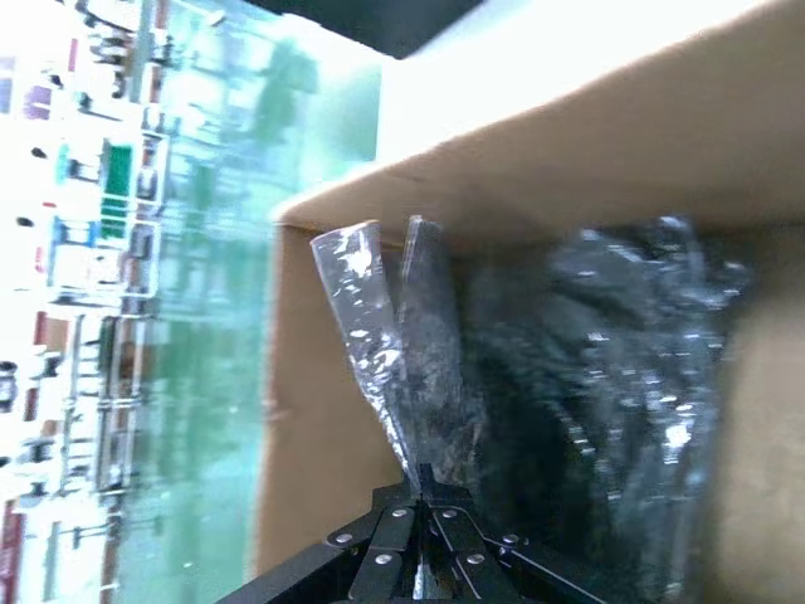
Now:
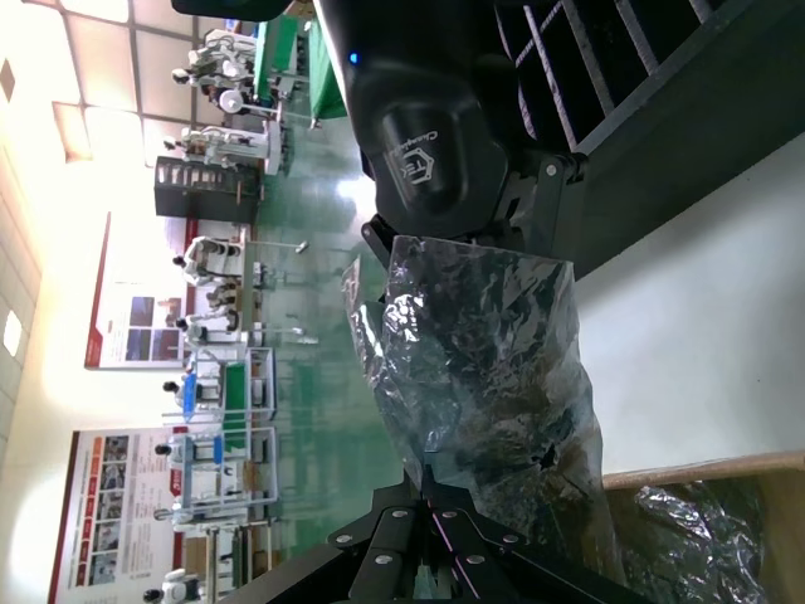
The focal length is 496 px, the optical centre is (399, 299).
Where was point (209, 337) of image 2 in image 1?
[92, 106]
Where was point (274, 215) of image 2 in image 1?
out of view
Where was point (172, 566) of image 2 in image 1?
[32, 343]
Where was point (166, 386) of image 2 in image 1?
[33, 151]
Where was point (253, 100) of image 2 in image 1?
out of view
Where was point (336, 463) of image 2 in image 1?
[219, 270]
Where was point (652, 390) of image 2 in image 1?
hidden
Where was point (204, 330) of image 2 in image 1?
[86, 95]
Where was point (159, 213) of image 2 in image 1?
out of view
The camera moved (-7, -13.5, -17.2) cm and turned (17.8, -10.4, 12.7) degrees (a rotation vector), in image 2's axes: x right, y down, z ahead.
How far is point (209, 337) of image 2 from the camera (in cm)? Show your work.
Match in image 1: (92, 106)
Lens distortion: small
Corrected for the turn = (92, 106) rotated by (-17.8, 10.4, -12.7) degrees = (202, 330)
Disparity in x = 202 - 209 = -7 px, too small to triangulate
Depth by eye ≈ 668.5 cm
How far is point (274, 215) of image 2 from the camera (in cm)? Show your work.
Match in image 1: out of view, so can't triangulate
Depth by eye ≈ 715.7 cm
